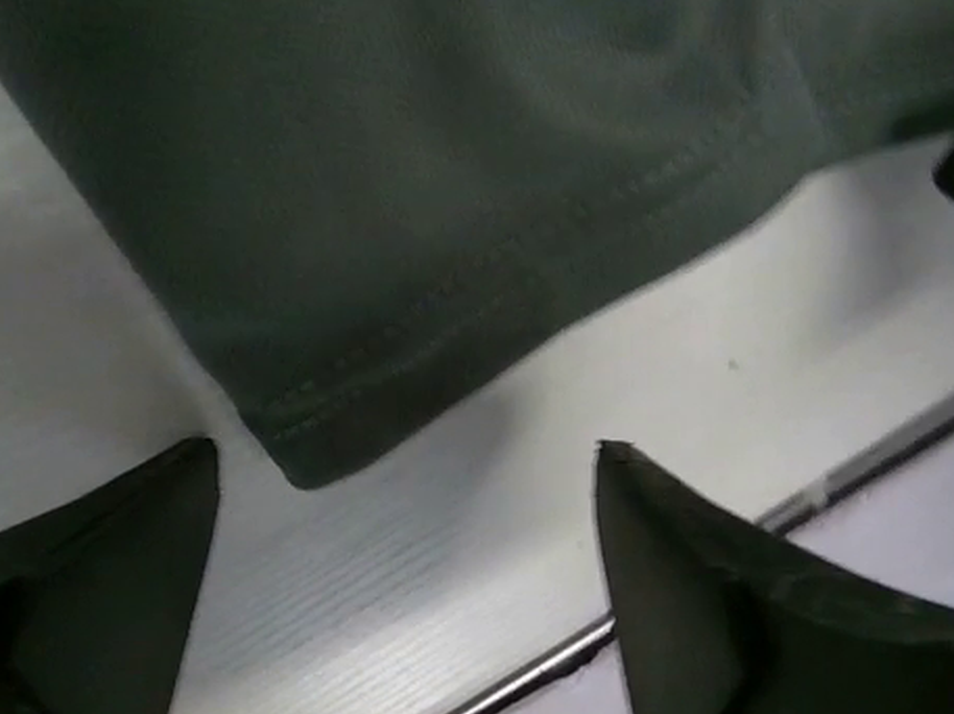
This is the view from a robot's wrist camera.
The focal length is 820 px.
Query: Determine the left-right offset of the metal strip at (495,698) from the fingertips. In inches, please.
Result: right 0.9 in
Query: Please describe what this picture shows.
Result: The picture shows a piece of dark green fabric with a stitched hem lying on a pale surface with a shiny metallic edge, with two dark gripper fingers visible in the lower part of the view.
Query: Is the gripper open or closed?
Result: The gripper is open.
